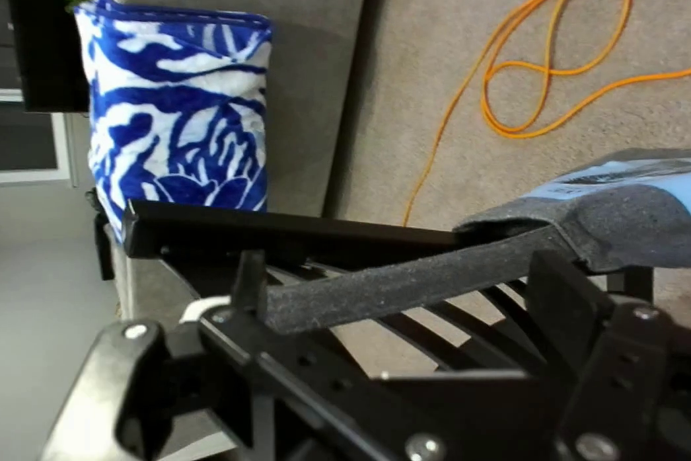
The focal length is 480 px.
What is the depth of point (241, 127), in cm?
121.5
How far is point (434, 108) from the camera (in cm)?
132.7
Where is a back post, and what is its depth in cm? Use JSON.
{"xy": [280, 232], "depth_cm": 28.8}
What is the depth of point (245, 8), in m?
1.171
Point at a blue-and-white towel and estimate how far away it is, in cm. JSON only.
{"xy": [180, 110], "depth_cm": 113.3}
